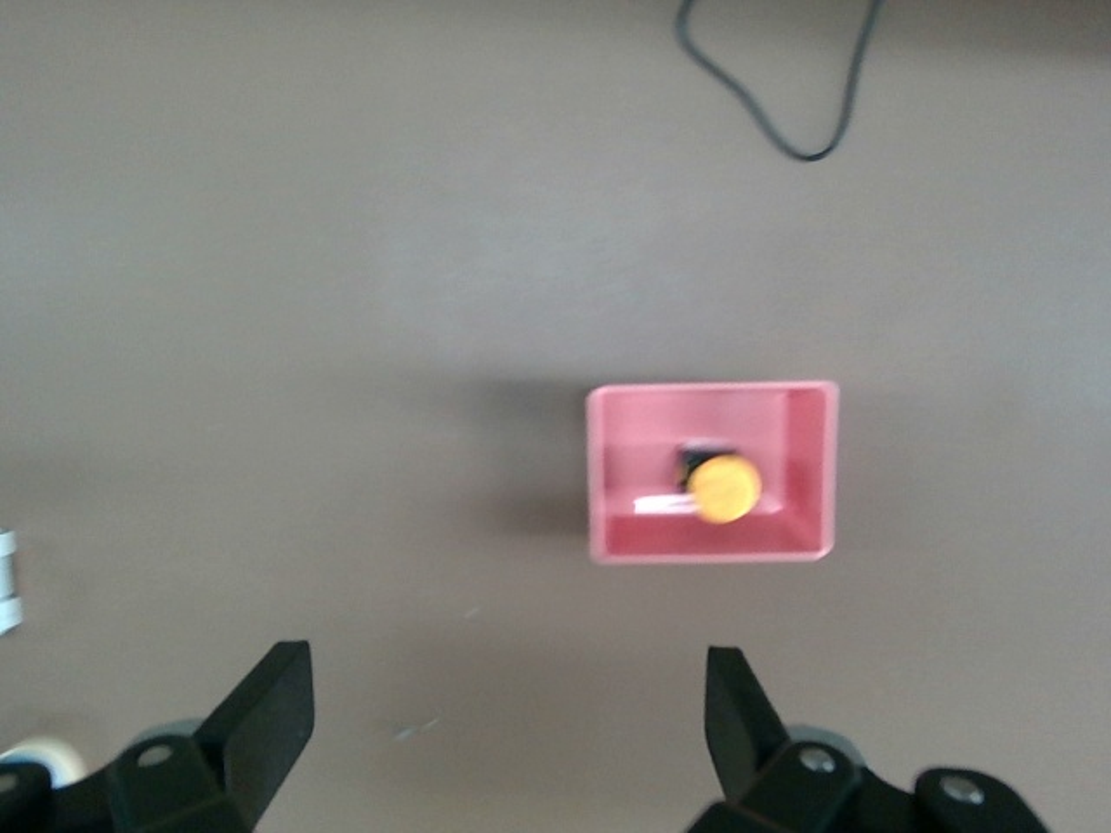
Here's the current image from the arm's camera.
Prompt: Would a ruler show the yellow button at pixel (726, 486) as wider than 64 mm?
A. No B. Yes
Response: A

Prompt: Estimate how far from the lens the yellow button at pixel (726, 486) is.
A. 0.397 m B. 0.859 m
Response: A

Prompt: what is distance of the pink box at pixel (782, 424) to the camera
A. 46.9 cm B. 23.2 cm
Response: A

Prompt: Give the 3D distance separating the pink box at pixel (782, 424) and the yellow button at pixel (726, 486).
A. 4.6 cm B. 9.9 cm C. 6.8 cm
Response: B

